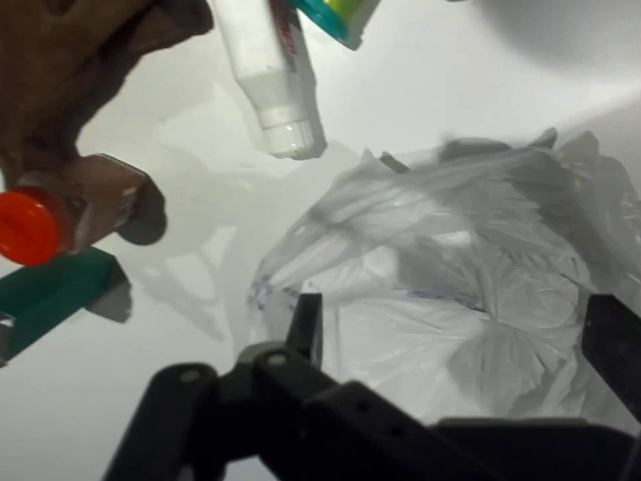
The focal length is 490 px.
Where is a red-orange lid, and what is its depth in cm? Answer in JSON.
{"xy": [21, 224], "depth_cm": 27.4}
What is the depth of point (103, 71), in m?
0.320
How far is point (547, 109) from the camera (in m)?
0.342
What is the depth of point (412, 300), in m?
0.388
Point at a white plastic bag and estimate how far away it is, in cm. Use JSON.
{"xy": [457, 251], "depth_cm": 37.5}
